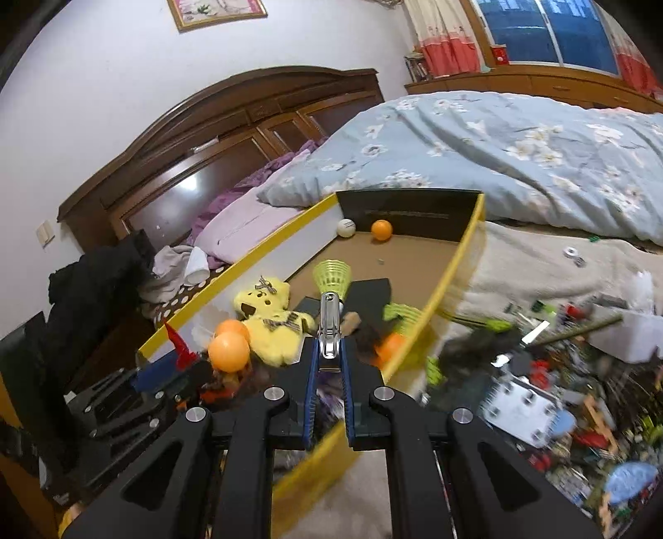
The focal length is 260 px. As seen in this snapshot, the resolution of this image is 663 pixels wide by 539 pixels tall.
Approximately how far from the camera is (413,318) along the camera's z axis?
237mm

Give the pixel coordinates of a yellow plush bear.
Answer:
(272, 312)

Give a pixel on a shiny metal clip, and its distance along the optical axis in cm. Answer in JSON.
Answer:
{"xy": [329, 327], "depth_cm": 12.8}

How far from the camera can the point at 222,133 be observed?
3.101ft

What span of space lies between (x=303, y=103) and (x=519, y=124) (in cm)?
116.3

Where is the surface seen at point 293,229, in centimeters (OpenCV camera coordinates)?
(-7.3, -9.4, 47.7)

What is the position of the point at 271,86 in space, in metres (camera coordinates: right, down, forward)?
(-0.313, -1.006, 1.027)

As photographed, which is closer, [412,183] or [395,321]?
[395,321]

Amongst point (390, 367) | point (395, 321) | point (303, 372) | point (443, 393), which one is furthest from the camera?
point (395, 321)

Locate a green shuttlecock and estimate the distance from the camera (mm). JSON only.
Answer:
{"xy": [331, 276], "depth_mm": 371}

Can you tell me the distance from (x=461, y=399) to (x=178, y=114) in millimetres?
1266

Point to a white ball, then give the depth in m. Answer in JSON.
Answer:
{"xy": [346, 228], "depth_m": 0.529}

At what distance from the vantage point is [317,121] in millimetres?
1177

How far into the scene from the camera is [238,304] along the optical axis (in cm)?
39.3

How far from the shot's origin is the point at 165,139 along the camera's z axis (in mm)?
784

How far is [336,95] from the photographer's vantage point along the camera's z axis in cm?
129.1

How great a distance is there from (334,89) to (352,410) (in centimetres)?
171.2

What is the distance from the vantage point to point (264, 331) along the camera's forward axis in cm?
26.2

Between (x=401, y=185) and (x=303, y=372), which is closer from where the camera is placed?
(x=303, y=372)

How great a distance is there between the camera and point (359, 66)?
1.40 metres

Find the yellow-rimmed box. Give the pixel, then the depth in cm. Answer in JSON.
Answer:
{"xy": [450, 269], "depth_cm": 22.4}

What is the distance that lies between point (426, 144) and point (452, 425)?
70.4 cm
